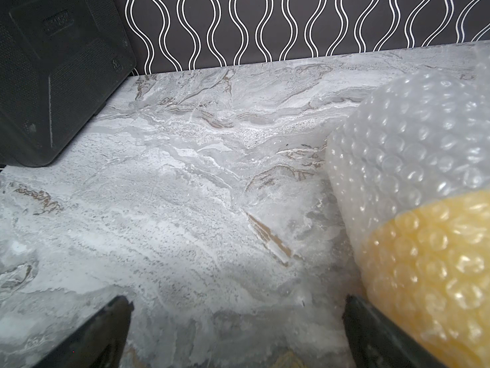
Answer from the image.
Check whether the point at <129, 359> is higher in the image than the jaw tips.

No

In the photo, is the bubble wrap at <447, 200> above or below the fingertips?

Above

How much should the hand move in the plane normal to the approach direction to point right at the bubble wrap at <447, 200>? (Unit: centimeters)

Right: 8.4 cm, then up: 4.2 cm

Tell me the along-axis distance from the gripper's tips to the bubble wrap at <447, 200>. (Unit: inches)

0.6 in

